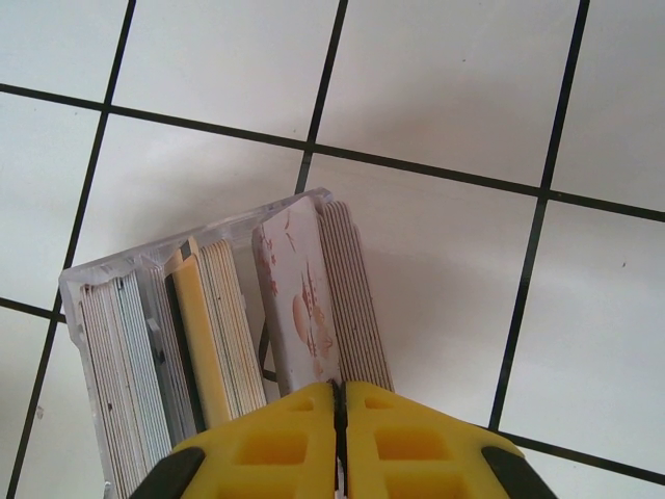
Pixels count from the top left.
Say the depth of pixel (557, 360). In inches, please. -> 6.4
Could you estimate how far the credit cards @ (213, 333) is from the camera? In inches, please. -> 4.6
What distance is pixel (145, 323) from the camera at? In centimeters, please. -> 12.6
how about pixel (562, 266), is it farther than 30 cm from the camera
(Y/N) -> N
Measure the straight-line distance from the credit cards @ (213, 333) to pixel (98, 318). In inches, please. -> 1.6
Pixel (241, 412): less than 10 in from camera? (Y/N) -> Y
